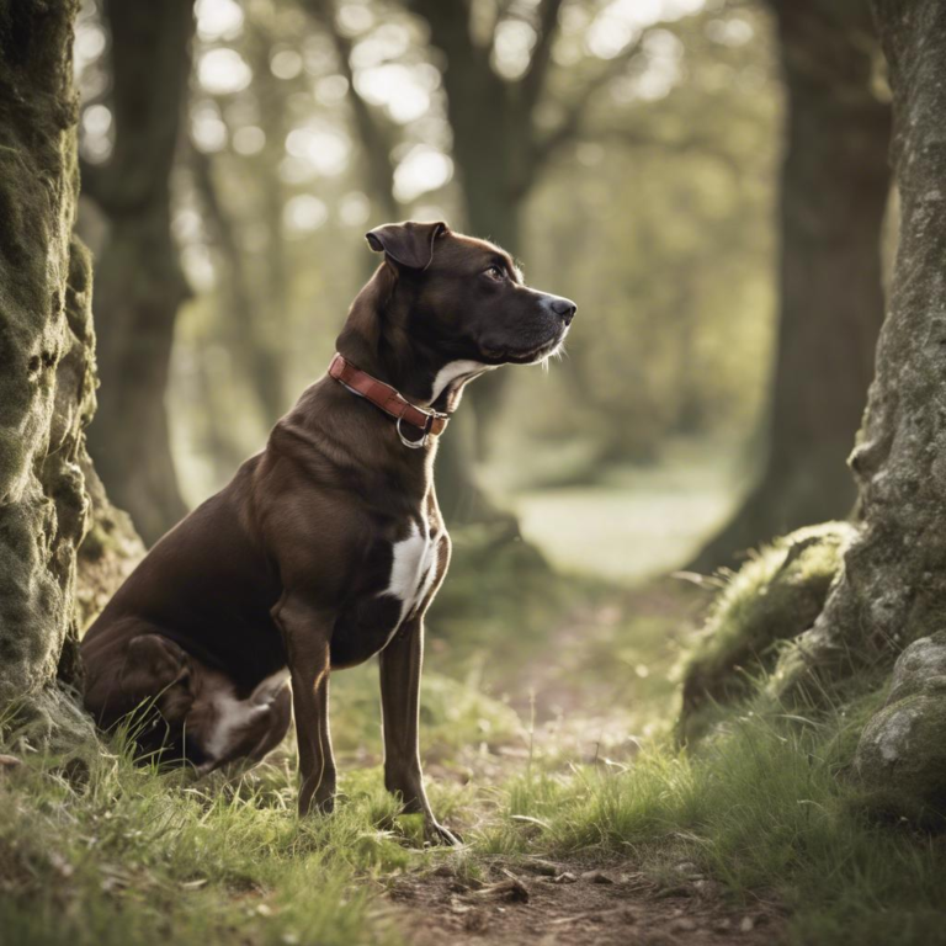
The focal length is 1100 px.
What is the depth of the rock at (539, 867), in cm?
392.6
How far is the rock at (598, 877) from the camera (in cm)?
379.4
